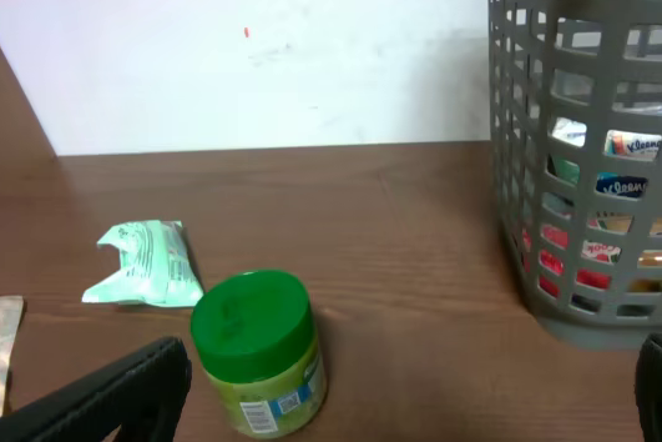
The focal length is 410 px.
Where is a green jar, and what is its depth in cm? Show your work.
Location: (251, 325)
Edges: (205, 369), (316, 341)
Size in the image = √((316 - 205)² + (369 - 341)²) = 114 px
True size ≈ 6.0 cm
Depth = focal length × true size / size in the image = 410 × 6.0 / 114 = 21.6 cm
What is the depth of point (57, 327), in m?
0.340
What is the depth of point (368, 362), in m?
0.296
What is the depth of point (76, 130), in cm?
63.3
